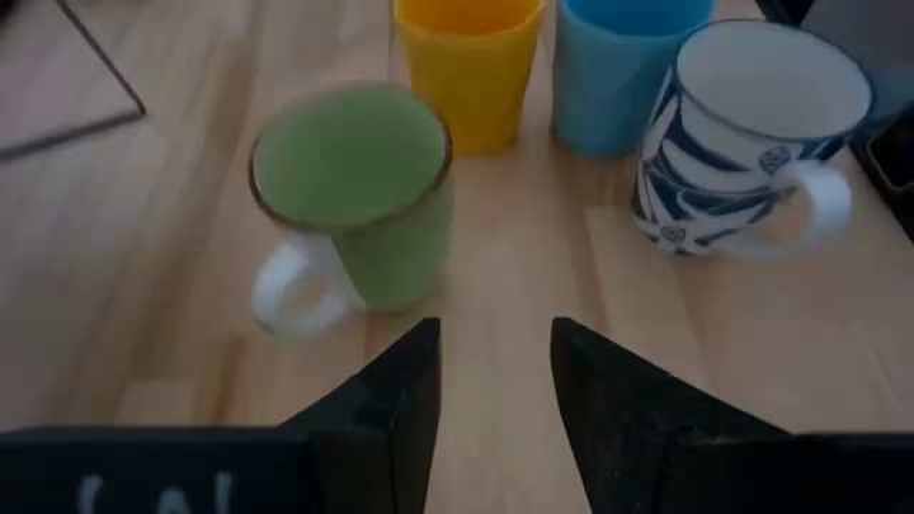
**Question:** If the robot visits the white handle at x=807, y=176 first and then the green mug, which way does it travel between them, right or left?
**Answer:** left

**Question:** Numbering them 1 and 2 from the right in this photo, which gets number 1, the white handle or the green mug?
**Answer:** the white handle

